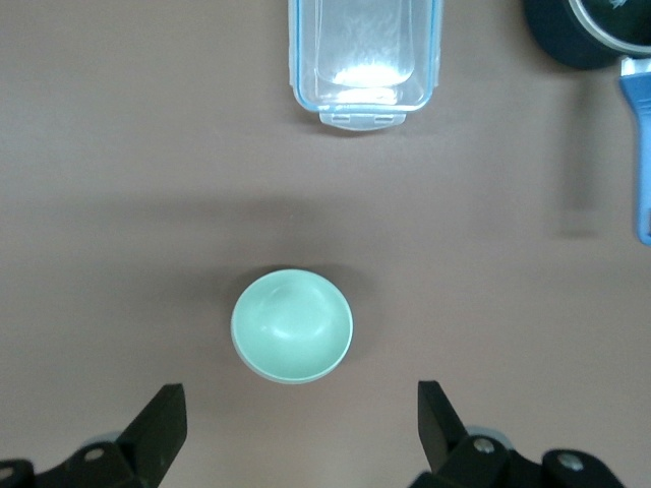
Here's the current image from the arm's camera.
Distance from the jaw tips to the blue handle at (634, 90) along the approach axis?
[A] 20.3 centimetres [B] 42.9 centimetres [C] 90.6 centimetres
[A] 20.3 centimetres
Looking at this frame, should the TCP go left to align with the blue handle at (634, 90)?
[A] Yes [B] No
[B] No
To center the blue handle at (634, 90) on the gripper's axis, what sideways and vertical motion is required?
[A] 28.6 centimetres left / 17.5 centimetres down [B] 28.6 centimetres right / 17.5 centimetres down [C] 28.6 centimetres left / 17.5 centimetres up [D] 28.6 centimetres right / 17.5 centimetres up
[D] 28.6 centimetres right / 17.5 centimetres up
